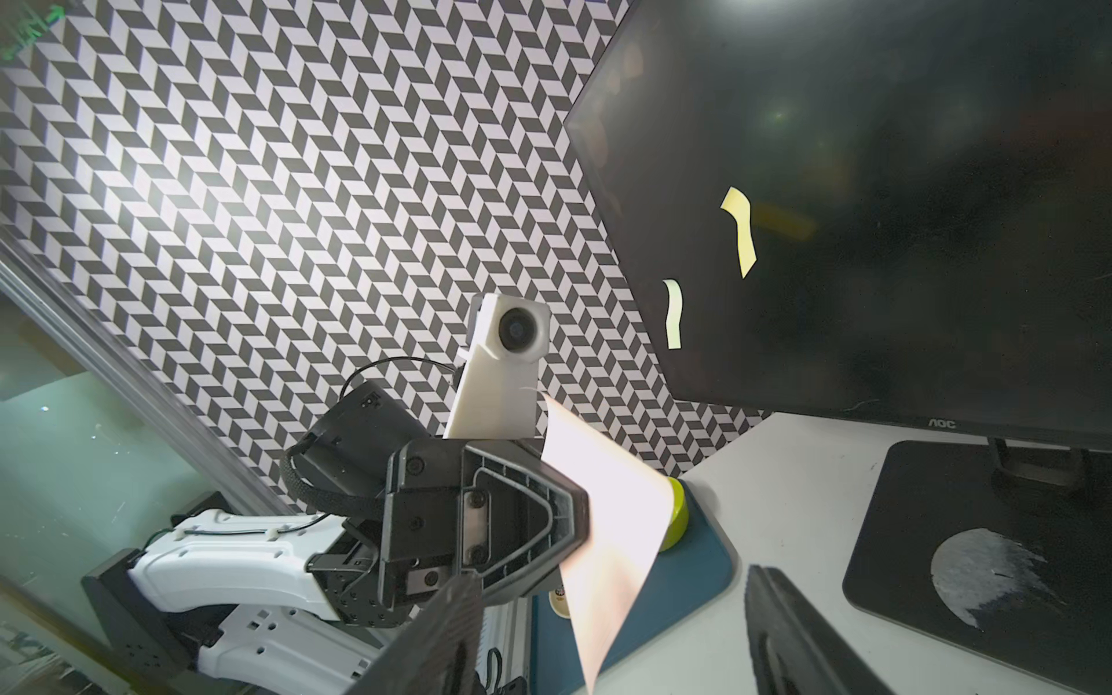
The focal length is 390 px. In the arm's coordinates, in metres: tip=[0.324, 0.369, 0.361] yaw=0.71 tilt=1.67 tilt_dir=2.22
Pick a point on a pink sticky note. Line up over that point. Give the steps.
Pink sticky note: at (607, 523)
Going straight down, the gripper lands: below the picture
Error right in the picture ≈ -0.002 m
Error up in the picture ≈ 0.033 m
Picture right, in the arm's axes = (cos(yaw), sin(yaw)) = (cos(0.71), sin(0.71)) = (0.758, 0.652)
Picture up, in the arm's axes = (-sin(yaw), cos(yaw)) = (-0.652, 0.758)
Move = error right × picture right + error up × picture up = -0.002 × (0.758, 0.652) + 0.033 × (-0.652, 0.758) = (-0.023, 0.024) m
Goal = tip + move = (0.324, 0.369) + (-0.023, 0.024) = (0.301, 0.393) m
Distance to move = √((-0.023)² + 0.024²) = 0.033 m
Lined up before moving (within 0.02 m)? 0.033 ≥ 0.02, so no
